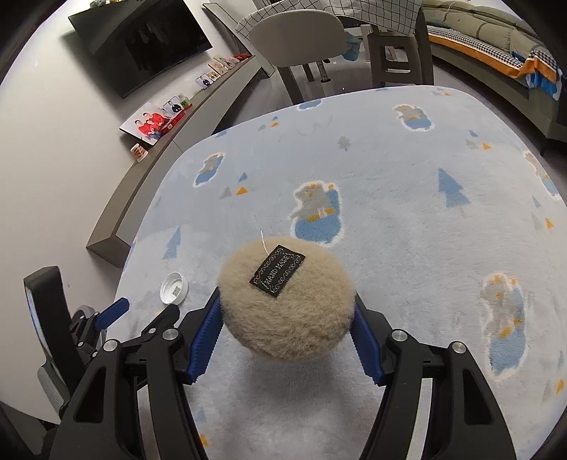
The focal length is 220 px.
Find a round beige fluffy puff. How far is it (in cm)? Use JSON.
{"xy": [300, 325], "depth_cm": 9.1}
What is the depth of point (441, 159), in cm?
19.1
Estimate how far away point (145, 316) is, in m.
0.23
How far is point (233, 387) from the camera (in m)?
0.15
